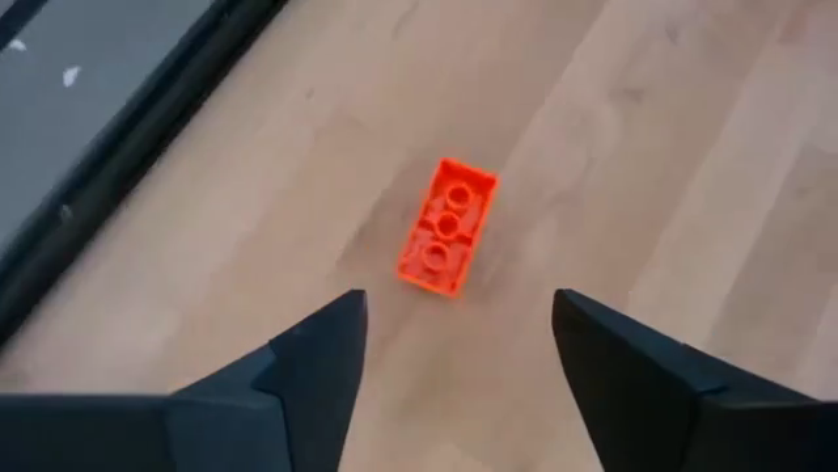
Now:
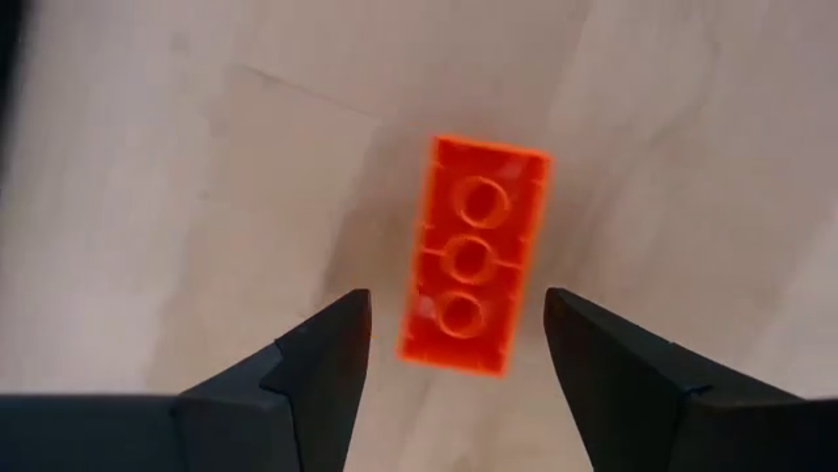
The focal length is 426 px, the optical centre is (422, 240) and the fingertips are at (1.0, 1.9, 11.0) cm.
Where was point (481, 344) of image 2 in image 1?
[442, 275]
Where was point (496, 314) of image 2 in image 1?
[454, 259]
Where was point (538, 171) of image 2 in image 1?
[488, 185]
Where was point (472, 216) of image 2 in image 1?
[452, 203]
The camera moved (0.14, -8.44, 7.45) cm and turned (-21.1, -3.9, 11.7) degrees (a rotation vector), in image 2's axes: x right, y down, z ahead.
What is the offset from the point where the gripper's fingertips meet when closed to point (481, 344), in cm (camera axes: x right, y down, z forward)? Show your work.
In image 1: (442, 275)
Lens distortion: small
Without the rotation = (442, 275) rotated by (21.1, 3.9, -11.7) degrees = (463, 107)
Parallax in y = 107 - 344 = -237 px
Pixels from centre = 107 - 240 = -133 px
Depth = (focal length * move down - pixels from centre * move ahead) / parallax = (426 * (-8.44) - (-133) * 7.45) / (-237) = (-3595.44 - (-990.85)) / (-237) = -2604.59 / (-237) = 11.0 cm
Right of the camera = (x - centre x) * depth / focal length = (481 - 422) * 11.0 / 426 = 1.5 cm
Down from the camera = (y - centre y) * depth / focal length = (344 - 240) * 11.0 / 426 = 2.7 cm
From the fingertips = (right, down, depth) - fingertips = (1.5, 2.7, 11.0) - (1.0, 1.9, 11.0) = (0.5, 0.8, 0.0) cm
If I closed now, would that point be between the fingertips? yes
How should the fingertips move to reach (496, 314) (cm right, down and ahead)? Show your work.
In image 1: (454, 259)
Lens distortion: small
Without the rotation = (454, 259) rotated by (21.1, 3.9, -11.7) degrees = (473, 87)
Parallax in y = 87 - 314 = -227 px
Pixels from centre = 87 - 240 = -153 px
Depth = (focal length * move down - pixels from centre * move ahead) / parallax = (426 * (-8.44) - (-153) * 7.45) / (-227) = (-3595.44 - (-1139.85)) / (-227) = -2455.59 / (-227) = 10.8 cm
Right of the camera = (x - centre x) * depth / focal length = (496 - 422) * 10.8 / 426 = 1.9 cm
Down from the camera = (y - centre y) * depth / focal length = (314 - 240) * 10.8 / 426 = 1.9 cm
From the fingertips = (right, down, depth) - fingertips = (1.9, 1.9, 10.8) - (1.0, 1.9, 11.0) = (0.9, 0.0, -0.2) cm
If I closed now, would that point be between the fingertips? yes
